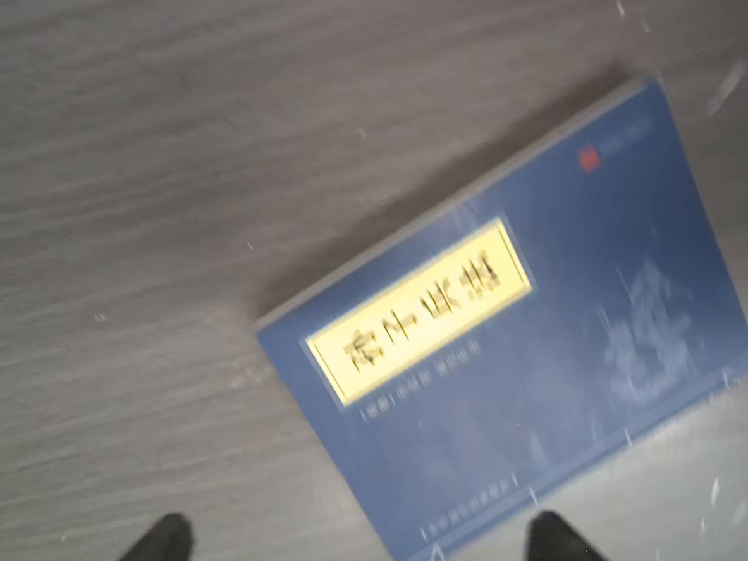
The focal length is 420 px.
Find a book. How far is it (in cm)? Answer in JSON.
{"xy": [494, 351], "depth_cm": 18.2}
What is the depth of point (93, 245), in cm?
18.0
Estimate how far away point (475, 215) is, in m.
0.172
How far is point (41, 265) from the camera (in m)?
0.180
